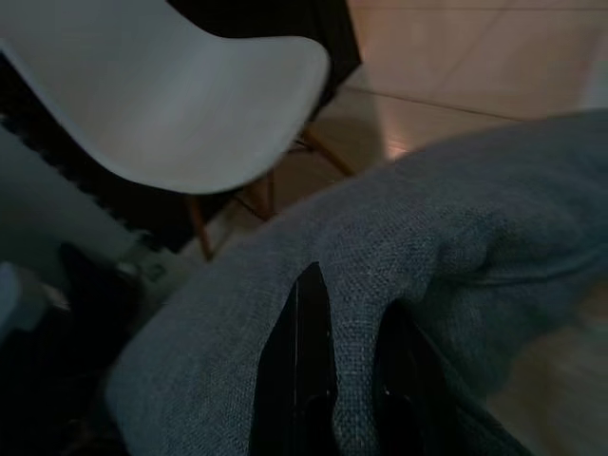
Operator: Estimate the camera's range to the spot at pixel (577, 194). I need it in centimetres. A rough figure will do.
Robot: approximately 13 cm
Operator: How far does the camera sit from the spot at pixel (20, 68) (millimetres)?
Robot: approximately 624 mm
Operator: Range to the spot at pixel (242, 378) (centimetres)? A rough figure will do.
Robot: approximately 11 cm
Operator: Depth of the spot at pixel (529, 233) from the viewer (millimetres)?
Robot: approximately 111 mm
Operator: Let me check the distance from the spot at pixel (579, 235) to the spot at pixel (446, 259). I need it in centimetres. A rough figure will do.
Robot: approximately 6 cm
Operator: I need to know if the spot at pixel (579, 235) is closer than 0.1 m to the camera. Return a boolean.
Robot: false
